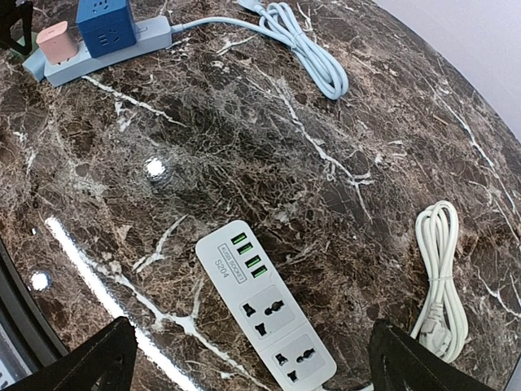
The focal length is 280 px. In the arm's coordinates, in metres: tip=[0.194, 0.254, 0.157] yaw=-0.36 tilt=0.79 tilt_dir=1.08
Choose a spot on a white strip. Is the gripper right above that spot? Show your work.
White strip: at (264, 305)
Spot straight below the gripper: (234, 313)
Gap right in the picture ≈ 0.024 m
Gap up in the picture ≈ 0.006 m
Picture right, in the arm's axes = (cos(yaw), sin(yaw)) = (cos(-0.36), sin(-0.36)) = (0.936, -0.352)
Picture up, in the arm's axes = (-sin(yaw), cos(yaw)) = (0.352, 0.936)
Move = gap right × picture right + gap up × picture up = 0.024 × (0.936, -0.352) + 0.006 × (0.352, 0.936) = (0.025, -0.003) m
Goal = tip + move = (0.194, 0.254) + (0.025, -0.003) = (0.219, 0.251) m
Distance to move = √(0.025² + (-0.003)²) = 0.025 m
Lined up (within 0.02 m)? 0.025 ≥ 0.02, so no
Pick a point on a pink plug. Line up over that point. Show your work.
Pink plug: at (56, 41)
Spot straight below the gripper: (234, 313)
Gap right in the picture ≈ -0.223 m
Gap up in the picture ≈ 0.268 m
Picture right, in the arm's axes = (cos(yaw), sin(yaw)) = (cos(-0.36), sin(-0.36)) = (0.936, -0.352)
Picture up, in the arm's axes = (-sin(yaw), cos(yaw)) = (0.352, 0.936)
Move = gap right × picture right + gap up × picture up = -0.223 × (0.936, -0.352) + 0.268 × (0.352, 0.936) = (-0.114, 0.329) m
Goal = tip + move = (0.194, 0.254) + (-0.114, 0.329) = (0.080, 0.583) m
Distance to move = √((-0.114)² + 0.329²) = 0.348 m
Lined up already (within 0.02 m)? 0.348 ≥ 0.02, so no
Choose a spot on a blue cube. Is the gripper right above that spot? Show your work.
Blue cube: at (106, 28)
Spot straight below the gripper: (234, 313)
Gap right in the picture ≈ -0.154 m
Gap up in the picture ≈ 0.272 m
Picture right, in the arm's axes = (cos(yaw), sin(yaw)) = (cos(-0.36), sin(-0.36)) = (0.936, -0.352)
Picture up, in the arm's axes = (-sin(yaw), cos(yaw)) = (0.352, 0.936)
Move = gap right × picture right + gap up × picture up = -0.154 × (0.936, -0.352) + 0.272 × (0.352, 0.936) = (-0.048, 0.309) m
Goal = tip + move = (0.194, 0.254) + (-0.048, 0.309) = (0.146, 0.563) m
Distance to move = √((-0.048)² + 0.309²) = 0.313 m
Lined up (within 0.02 m)? 0.313 ≥ 0.02, so no
